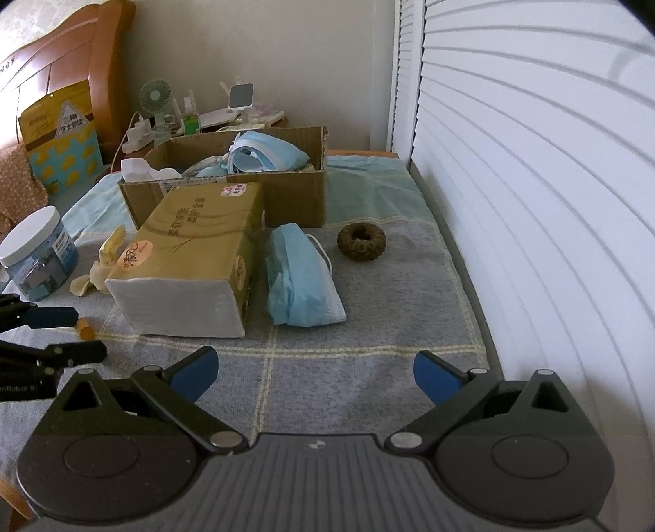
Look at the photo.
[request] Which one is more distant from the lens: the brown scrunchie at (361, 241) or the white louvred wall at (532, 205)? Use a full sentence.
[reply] Comparing how far the brown scrunchie at (361, 241) and the white louvred wall at (532, 205) are from the camera, the farther is the brown scrunchie.
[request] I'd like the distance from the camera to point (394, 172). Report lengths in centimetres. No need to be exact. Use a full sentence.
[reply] The distance from the camera to point (394, 172) is 41 cm.
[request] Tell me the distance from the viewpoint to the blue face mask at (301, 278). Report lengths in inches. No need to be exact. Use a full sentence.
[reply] The distance between the lens and the blue face mask at (301, 278) is 8 in.
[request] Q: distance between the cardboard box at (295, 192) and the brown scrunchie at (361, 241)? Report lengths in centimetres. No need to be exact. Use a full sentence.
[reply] The real-world distance between the cardboard box at (295, 192) and the brown scrunchie at (361, 241) is approximately 8 cm.
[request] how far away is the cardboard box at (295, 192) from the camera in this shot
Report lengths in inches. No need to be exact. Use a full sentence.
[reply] The camera is separated from the cardboard box at (295, 192) by 11 in.
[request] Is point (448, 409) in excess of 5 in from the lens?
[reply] no
